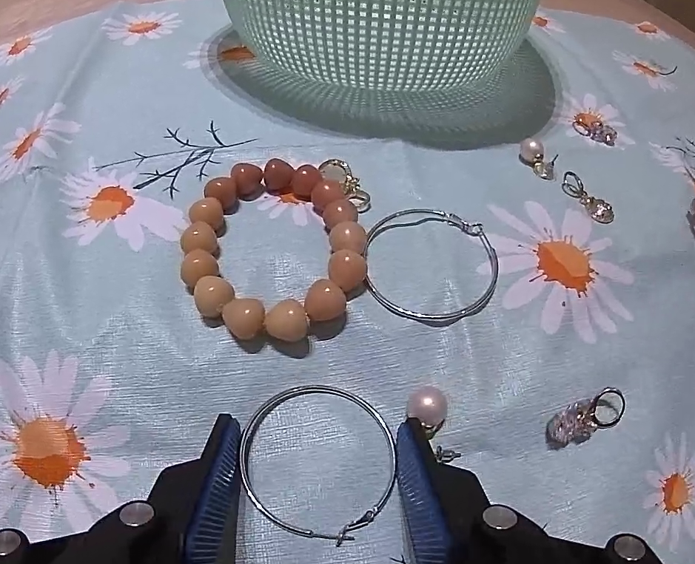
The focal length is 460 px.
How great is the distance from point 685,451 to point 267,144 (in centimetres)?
20.2

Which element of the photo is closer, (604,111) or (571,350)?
(571,350)

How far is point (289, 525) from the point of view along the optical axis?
10.0cm

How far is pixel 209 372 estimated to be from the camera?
121 millimetres

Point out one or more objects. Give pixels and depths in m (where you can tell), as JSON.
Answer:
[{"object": "green mesh basket", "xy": [377, 22]}, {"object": "tan bead bracelet", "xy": [269, 259]}, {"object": "crystal ring", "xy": [588, 418]}, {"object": "pearl earring", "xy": [428, 408], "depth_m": 0.118}]

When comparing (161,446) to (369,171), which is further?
(369,171)

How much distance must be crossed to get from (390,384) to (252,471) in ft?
0.145

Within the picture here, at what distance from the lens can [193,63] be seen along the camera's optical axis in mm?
232

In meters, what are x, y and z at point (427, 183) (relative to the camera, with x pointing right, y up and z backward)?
(0.032, 0.039, -0.177)

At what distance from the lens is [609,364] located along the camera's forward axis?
5.12 inches

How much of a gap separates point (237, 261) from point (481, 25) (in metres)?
0.145

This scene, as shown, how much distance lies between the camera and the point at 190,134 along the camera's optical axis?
19.1 centimetres

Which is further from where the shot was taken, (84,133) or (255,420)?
(84,133)

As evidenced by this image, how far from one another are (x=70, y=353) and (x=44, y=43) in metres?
0.305

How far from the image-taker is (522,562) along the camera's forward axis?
0.063 m

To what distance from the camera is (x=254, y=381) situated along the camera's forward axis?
0.121 metres

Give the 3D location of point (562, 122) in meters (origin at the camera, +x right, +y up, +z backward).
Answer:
(0.120, 0.091, -0.225)

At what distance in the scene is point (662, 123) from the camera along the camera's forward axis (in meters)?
0.239
